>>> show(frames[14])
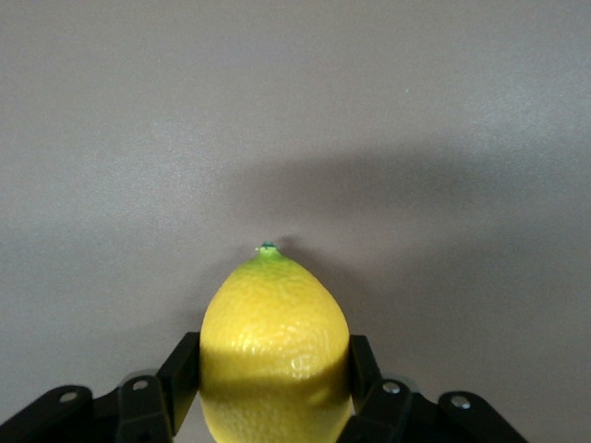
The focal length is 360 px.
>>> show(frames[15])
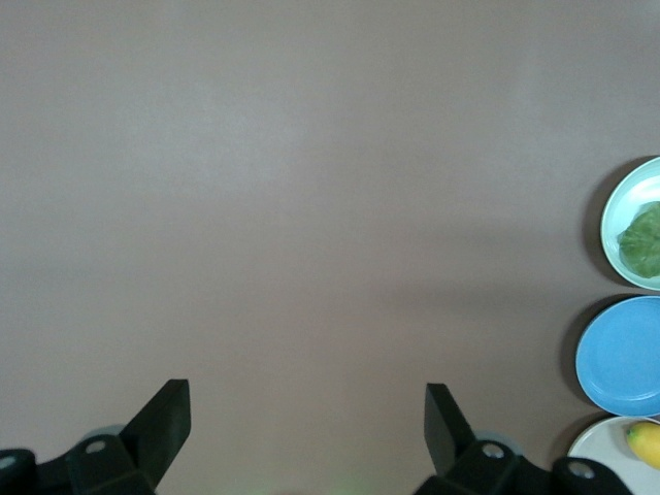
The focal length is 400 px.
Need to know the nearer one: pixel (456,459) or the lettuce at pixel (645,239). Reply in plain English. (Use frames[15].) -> Out of pixel (456,459) and the lettuce at pixel (645,239), closest to the camera is pixel (456,459).
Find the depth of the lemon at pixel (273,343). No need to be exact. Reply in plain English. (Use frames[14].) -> The distance from the camera to the lemon at pixel (273,343) is 12cm.
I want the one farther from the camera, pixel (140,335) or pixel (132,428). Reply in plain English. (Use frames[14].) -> Given pixel (140,335) and pixel (132,428), the farther one from the lens is pixel (140,335).
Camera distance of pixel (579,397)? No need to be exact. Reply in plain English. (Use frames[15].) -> The camera sees pixel (579,397) at a depth of 61cm.
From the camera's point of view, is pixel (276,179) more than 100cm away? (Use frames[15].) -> nope
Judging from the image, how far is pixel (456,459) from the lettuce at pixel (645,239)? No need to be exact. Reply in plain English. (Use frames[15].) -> A straight line from pixel (456,459) to the lettuce at pixel (645,239) would be 61cm long.
